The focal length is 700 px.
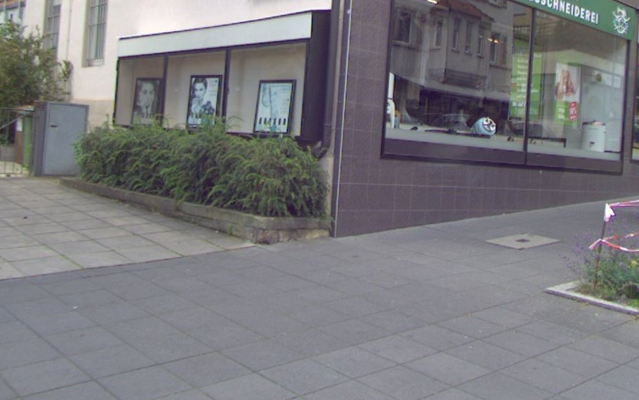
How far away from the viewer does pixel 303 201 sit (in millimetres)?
7810

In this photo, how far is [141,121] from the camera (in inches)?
440

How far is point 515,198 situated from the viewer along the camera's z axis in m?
10.4

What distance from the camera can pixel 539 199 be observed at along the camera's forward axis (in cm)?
1089

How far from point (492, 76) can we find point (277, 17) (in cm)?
484

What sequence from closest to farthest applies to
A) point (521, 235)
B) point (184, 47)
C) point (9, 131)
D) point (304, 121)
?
point (304, 121)
point (521, 235)
point (184, 47)
point (9, 131)

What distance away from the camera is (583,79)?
13.1 metres

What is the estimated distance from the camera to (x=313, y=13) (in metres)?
7.93

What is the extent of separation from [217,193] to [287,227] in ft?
4.19

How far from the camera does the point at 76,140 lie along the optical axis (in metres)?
10.4

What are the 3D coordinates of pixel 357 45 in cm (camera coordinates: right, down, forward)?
(44, -172, 803)

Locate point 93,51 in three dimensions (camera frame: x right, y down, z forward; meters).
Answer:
(-4.42, -2.80, 13.45)

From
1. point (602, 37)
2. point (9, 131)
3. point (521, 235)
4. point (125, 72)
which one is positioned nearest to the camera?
point (521, 235)

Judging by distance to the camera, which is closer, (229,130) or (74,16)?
(229,130)

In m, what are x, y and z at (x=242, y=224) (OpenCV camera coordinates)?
(-0.85, 0.25, 7.75)

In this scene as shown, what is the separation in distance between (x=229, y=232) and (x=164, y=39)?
3.95 m

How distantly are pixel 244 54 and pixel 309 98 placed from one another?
1.79 m

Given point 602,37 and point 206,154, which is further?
point 602,37

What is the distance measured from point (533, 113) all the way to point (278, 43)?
4970mm

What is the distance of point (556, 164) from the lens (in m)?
11.2

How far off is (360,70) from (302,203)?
164 cm

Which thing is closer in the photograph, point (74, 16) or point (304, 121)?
point (304, 121)

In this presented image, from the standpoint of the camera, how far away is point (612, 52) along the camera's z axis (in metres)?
12.8
